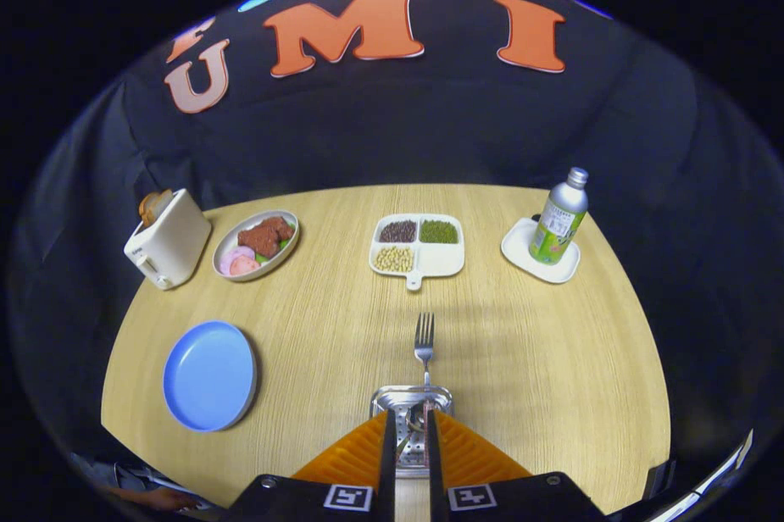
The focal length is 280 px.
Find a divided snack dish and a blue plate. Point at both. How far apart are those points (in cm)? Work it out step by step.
Divided snack dish: at (436, 256), depth ≈ 45.3 cm
Blue plate: at (211, 377), depth ≈ 35.1 cm
Difference across the image ≈ 43.3 cm
Depth difference = 45.3 − 35.1 = 10.2 cm
Distance = √(difference across the image² + depth difference²) = √(43.3² + 10.2²) = 44.5 cm
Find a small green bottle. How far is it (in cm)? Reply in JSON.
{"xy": [564, 205], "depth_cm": 32.6}
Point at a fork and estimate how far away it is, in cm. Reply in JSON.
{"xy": [425, 322], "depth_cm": 39.5}
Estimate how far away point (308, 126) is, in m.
0.52
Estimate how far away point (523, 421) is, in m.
0.30
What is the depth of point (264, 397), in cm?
34.0
